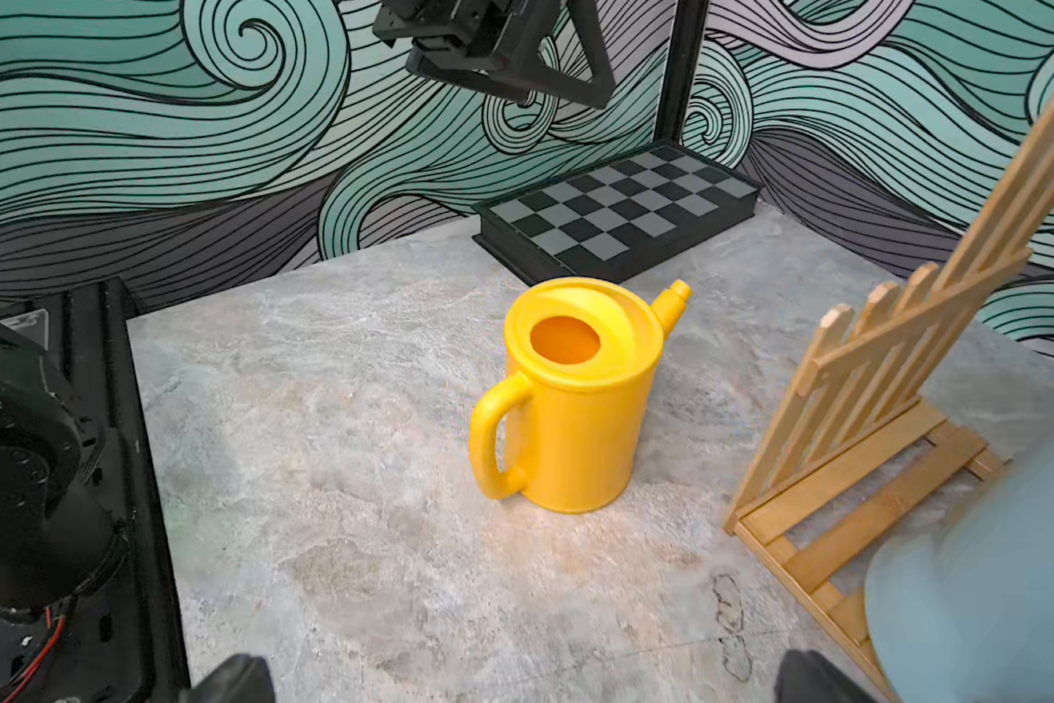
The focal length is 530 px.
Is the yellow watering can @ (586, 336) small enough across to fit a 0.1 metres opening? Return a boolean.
True

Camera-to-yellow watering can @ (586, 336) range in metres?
About 0.33 metres

